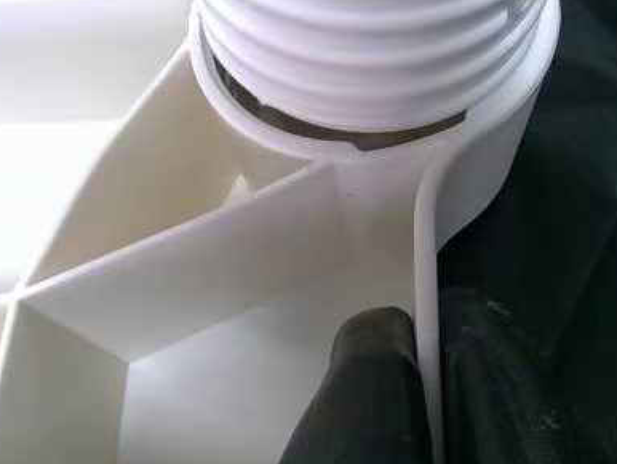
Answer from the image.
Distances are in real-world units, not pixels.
> How far is it from the spot at pixel (301, 106) over to the spot at pixel (531, 421)?
Around 53 millimetres, point to point.
> please estimate depth for the spot at pixel (446, 77)
About 84 millimetres from the camera.
> Along the viewing direction, how far away is the spot at pixel (21, 186)?
Maybe 173 millimetres.
> Of the spot at pixel (301, 106) and the spot at pixel (614, 269), which one is farther from the camera?
I'd go with the spot at pixel (614, 269).
> How far is the spot at pixel (531, 421) from where the picture was taken?
59 millimetres or so.
> Distance from camera: which is greater, the spot at pixel (467, 405) or the spot at pixel (443, 148)?
The spot at pixel (443, 148), it's more distant.
